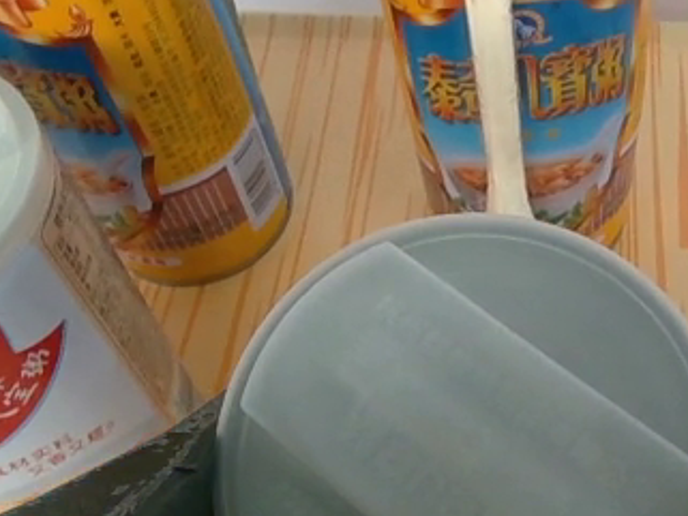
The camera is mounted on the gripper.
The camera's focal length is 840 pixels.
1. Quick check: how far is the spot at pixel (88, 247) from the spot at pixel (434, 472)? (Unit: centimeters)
Roughly 10.0 cm.
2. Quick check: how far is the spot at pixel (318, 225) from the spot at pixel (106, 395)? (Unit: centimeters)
Roughly 11.6 cm.
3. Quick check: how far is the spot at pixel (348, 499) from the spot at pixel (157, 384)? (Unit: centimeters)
Roughly 11.3 cm.
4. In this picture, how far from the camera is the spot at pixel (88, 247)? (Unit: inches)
Roughly 6.9 in.
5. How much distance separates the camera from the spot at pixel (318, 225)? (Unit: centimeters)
Roughly 28.7 cm.
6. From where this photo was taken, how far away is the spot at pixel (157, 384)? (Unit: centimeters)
Roughly 20.5 cm.
